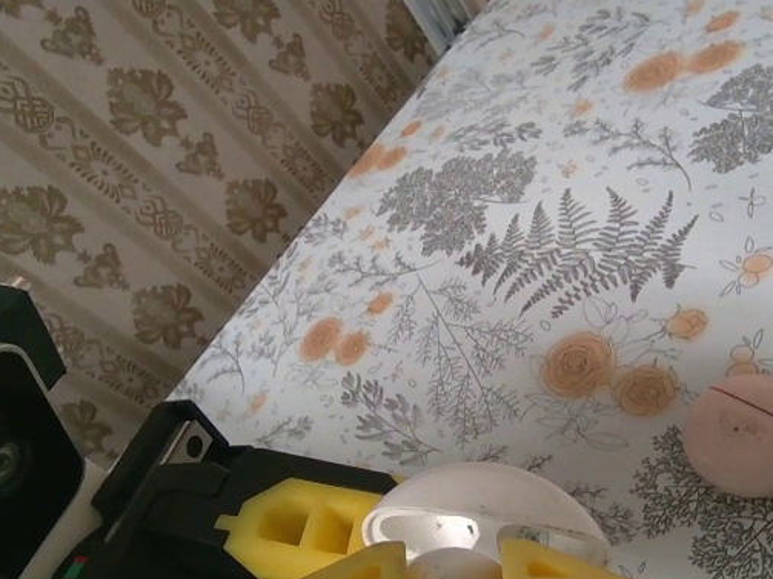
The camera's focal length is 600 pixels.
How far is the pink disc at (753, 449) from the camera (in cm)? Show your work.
Real size: about 4.8 cm
Opposite edges: (753, 375), (753, 496)
Size in pixels = 496 - 375 = 121 px
Depth = focal length * real size / size in pixels = 600 * 4.8 / 121 = 23.8 cm
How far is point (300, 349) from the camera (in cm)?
46.1
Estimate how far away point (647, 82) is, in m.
0.415
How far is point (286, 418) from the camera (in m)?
0.422
